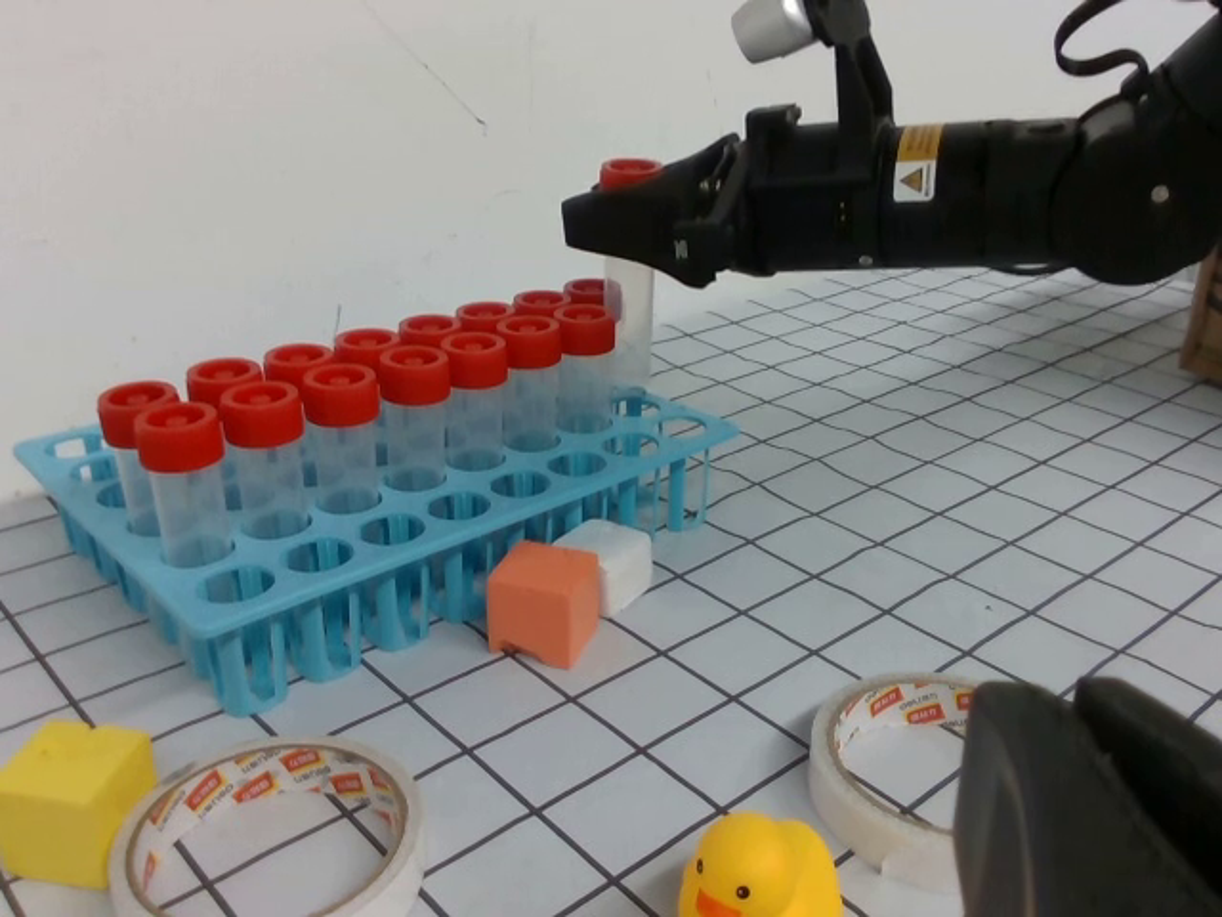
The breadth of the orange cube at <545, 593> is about 49mm.
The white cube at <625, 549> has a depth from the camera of 510mm.
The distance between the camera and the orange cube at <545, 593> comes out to 467mm.
